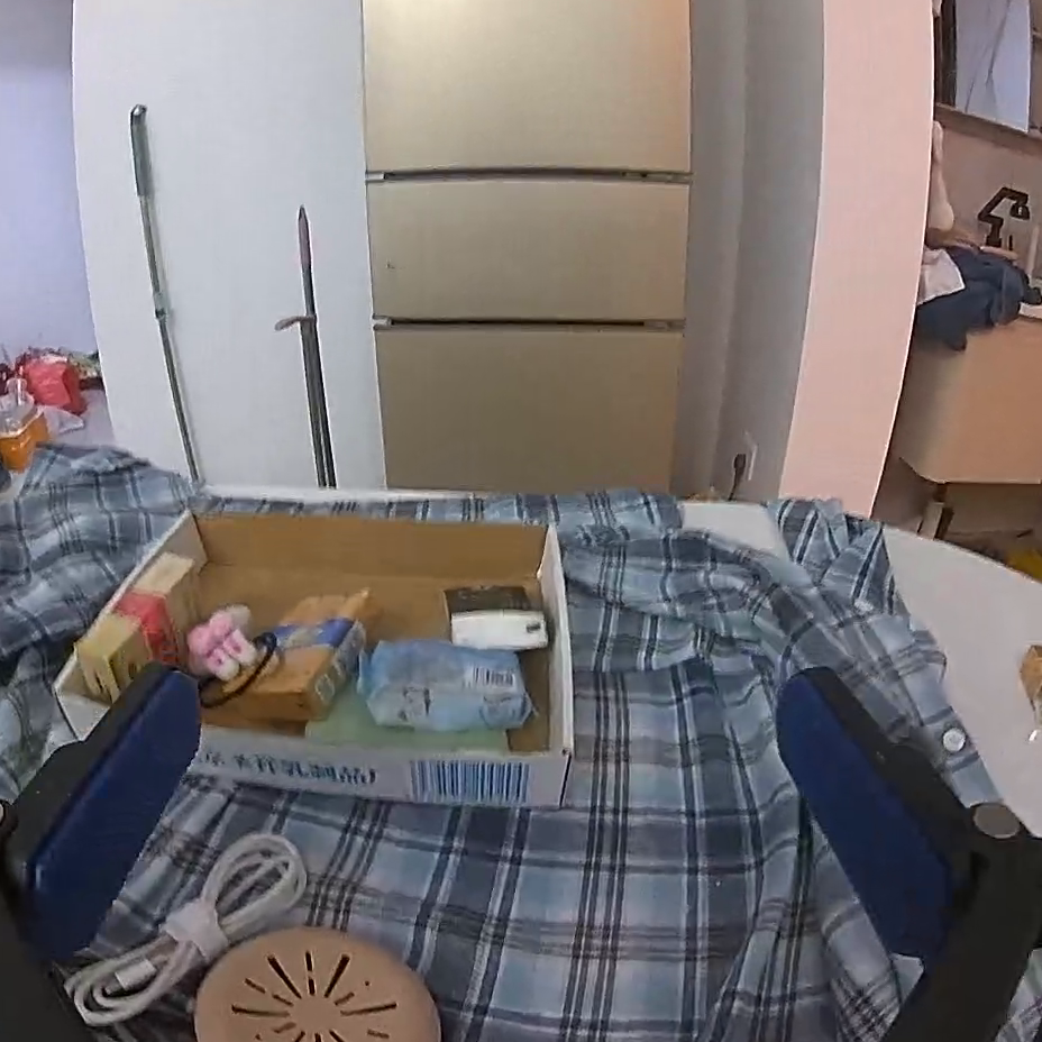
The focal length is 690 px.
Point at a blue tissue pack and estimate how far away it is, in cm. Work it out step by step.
Pixel: (445, 679)
Opposite edges: (355, 687), (526, 687)
Span in pixels = 526 - 355 = 171 px
True span: about 7.8 cm
Depth = focal length * true span / span in pixels = 690 * 7.8 / 171 = 31.5 cm
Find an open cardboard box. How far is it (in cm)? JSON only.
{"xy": [372, 770], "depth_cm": 26.4}
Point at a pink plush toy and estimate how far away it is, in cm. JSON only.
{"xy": [220, 642], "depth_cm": 32.9}
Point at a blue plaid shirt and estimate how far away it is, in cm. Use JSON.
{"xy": [655, 843], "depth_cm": 25.3}
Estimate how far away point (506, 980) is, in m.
0.197
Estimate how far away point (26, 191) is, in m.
2.625
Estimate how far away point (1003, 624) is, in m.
0.360
